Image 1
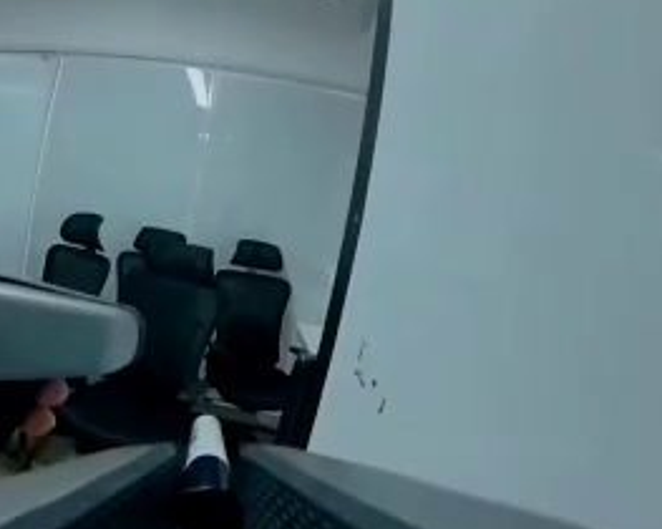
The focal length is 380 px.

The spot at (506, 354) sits 0.5ft from the camera.
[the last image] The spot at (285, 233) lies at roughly 8.3ft from the camera.
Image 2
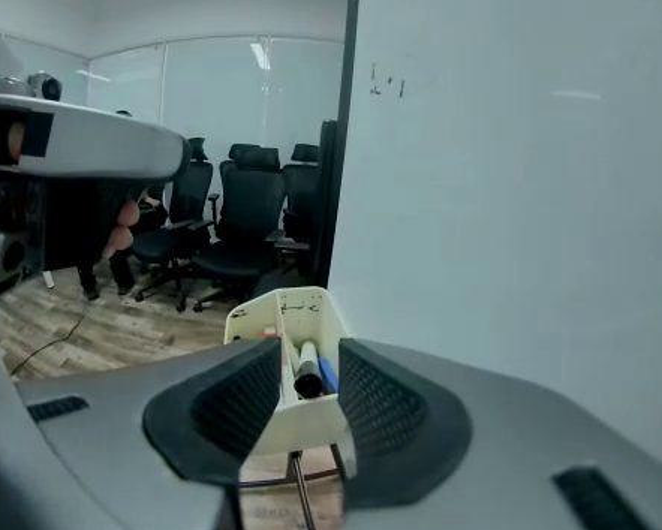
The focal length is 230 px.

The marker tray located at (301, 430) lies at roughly 0.5ft from the camera.
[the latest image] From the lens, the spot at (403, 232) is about 0.4ft away.
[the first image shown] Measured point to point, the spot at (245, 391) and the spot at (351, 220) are 6.2ft apart.
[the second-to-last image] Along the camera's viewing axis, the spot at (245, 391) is 6.5ft out.
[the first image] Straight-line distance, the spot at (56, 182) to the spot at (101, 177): 1.2ft.
